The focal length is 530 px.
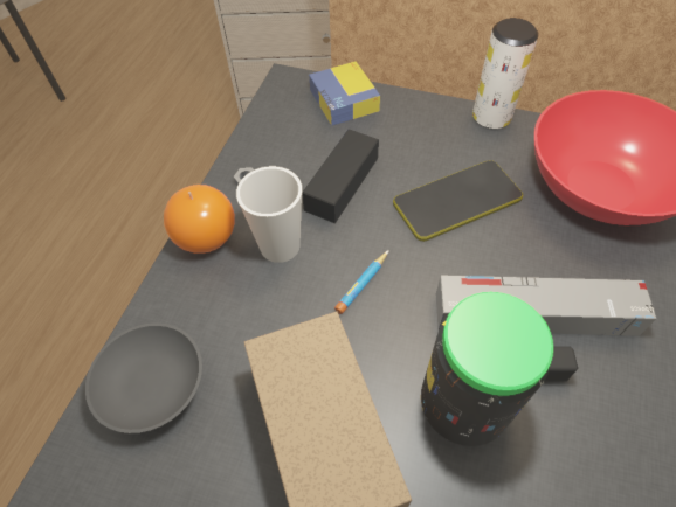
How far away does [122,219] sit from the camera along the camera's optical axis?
6.077 feet

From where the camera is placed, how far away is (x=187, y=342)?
0.53m

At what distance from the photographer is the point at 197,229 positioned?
1.840 feet

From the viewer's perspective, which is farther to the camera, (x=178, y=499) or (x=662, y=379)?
(x=662, y=379)

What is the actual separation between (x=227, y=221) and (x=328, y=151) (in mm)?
187

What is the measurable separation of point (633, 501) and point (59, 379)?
150.8 cm

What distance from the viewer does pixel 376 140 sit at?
65.6 centimetres

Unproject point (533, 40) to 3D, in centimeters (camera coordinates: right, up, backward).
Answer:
(22.4, 24.4, -60.7)

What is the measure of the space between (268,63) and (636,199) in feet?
4.72

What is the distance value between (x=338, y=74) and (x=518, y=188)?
0.961ft

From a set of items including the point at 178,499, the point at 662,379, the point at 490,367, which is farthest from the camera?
the point at 662,379

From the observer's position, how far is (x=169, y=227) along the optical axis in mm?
570

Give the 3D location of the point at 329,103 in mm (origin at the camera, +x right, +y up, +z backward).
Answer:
(-12, 199, -708)

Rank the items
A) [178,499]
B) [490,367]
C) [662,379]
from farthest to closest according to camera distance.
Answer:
1. [662,379]
2. [178,499]
3. [490,367]

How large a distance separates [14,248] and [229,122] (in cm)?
88.0

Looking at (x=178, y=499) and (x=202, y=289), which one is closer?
(x=178, y=499)

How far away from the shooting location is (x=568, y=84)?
1005mm

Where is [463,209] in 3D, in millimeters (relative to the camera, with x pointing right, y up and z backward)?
(148, 52, -629)

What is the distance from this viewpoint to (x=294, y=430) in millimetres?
432

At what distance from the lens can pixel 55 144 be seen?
206.4cm

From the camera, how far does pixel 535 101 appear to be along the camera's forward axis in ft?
3.47

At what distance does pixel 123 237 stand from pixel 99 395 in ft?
4.61
